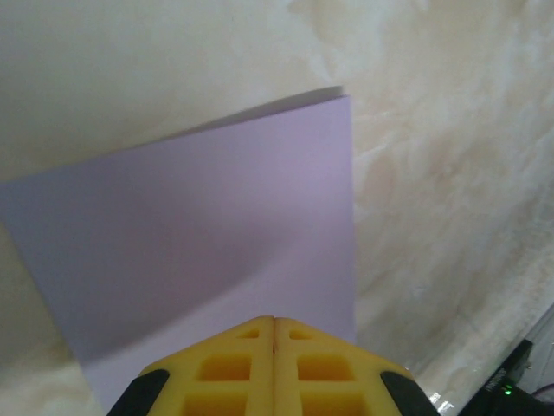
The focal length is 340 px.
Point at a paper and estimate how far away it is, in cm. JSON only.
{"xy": [154, 246], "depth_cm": 8.8}
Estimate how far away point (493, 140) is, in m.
0.192
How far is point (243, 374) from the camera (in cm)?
7.4
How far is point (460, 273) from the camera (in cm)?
22.5
